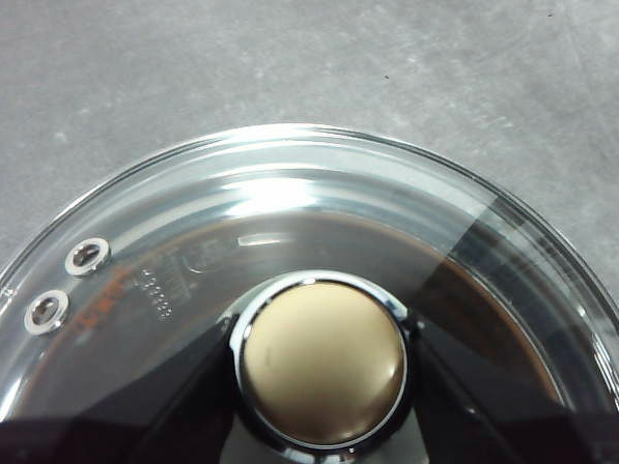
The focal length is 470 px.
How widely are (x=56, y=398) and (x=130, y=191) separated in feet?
0.26

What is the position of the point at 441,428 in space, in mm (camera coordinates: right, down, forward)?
(25, 37, 89)

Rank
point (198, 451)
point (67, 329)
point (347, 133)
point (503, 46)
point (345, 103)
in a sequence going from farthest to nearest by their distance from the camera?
point (503, 46) → point (345, 103) → point (347, 133) → point (67, 329) → point (198, 451)

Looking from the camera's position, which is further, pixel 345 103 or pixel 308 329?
pixel 345 103

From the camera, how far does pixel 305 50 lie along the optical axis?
473mm

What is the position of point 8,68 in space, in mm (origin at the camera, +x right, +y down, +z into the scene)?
(-289, -157, 461)

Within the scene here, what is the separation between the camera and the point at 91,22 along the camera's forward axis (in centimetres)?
49.5

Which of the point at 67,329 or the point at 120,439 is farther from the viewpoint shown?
the point at 67,329

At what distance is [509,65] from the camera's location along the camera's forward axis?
0.47 metres

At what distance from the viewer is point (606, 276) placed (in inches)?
13.71

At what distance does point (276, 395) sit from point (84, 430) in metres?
0.04

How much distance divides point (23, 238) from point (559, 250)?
364 mm

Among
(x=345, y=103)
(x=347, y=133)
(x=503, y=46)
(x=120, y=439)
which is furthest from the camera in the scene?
(x=503, y=46)

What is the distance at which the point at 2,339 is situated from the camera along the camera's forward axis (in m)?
0.16

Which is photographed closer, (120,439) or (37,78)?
(120,439)

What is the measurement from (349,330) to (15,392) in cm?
12.4

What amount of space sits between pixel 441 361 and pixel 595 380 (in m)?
0.09

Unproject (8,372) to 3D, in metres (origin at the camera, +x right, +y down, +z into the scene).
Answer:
(-0.100, 0.047, 0.160)

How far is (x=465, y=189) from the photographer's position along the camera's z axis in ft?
0.59

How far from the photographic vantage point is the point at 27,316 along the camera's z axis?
167 mm

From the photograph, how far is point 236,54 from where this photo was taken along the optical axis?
1.532ft

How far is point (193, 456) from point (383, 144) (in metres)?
0.14

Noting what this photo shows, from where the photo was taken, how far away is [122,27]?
48.9cm
